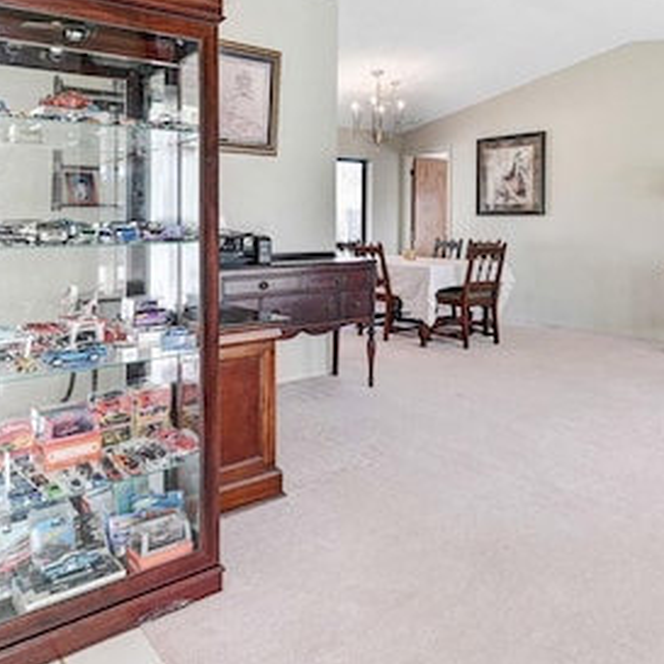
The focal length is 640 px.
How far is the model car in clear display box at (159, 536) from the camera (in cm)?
185.1
